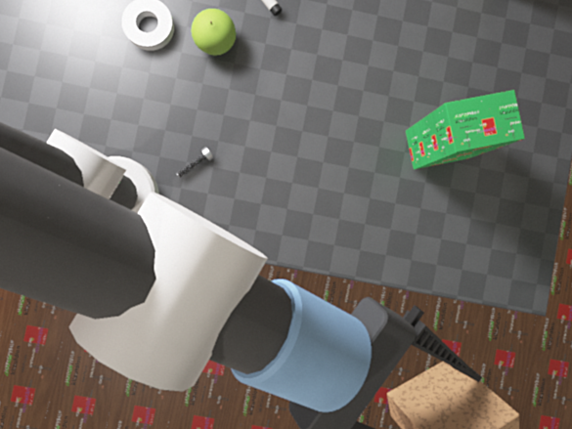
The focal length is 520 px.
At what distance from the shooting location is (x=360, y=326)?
0.369 m

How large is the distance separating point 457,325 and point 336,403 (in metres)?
1.439

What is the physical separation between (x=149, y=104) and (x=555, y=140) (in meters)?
0.599

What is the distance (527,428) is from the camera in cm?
167.3

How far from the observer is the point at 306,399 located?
1.132 ft

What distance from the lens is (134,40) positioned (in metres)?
0.719

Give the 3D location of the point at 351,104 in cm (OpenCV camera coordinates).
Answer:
(9.5, -16.1, 74.7)

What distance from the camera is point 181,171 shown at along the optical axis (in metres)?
0.722

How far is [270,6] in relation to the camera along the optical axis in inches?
28.83

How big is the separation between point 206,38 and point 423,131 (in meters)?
0.314

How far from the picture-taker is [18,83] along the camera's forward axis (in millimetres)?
730

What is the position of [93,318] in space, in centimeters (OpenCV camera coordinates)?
(-10.0, 5.4, 27.3)

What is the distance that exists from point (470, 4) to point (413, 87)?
0.155 m

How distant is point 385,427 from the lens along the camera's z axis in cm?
165.6

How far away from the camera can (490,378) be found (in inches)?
65.84

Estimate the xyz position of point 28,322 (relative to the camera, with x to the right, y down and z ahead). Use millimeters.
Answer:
(-791, 334, 1623)

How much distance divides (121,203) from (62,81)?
9.06 inches
